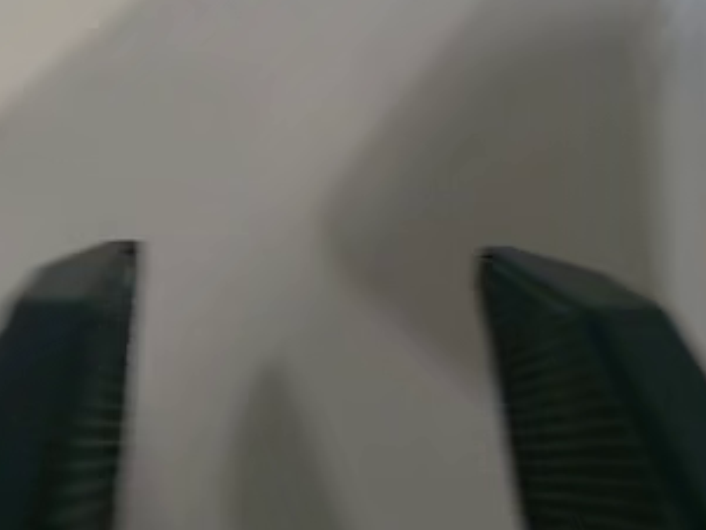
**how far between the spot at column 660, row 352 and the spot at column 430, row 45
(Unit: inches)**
6.7 inches or so.

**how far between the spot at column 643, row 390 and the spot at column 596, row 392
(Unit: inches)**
0.2 inches or so.

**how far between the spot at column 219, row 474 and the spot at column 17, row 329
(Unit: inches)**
3.4 inches or so.

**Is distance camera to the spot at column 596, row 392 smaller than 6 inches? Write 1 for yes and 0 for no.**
1

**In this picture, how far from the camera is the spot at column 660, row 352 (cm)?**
Roughly 7.5 centimetres.

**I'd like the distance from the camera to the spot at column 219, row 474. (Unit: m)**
Roughly 0.154 metres from the viewpoint.

